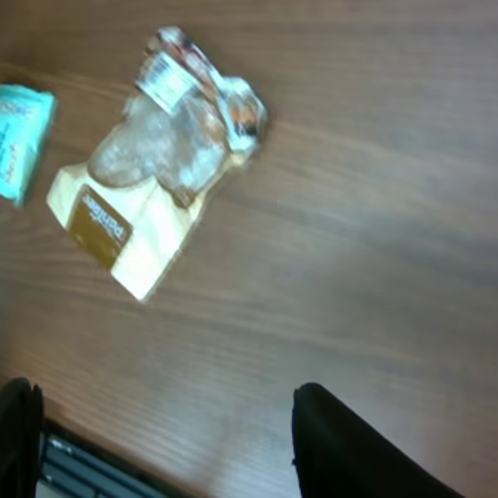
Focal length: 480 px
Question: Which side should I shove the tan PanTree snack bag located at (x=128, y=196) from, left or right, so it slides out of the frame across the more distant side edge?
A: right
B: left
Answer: B

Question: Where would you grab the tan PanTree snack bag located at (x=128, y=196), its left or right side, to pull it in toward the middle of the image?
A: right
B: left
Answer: A

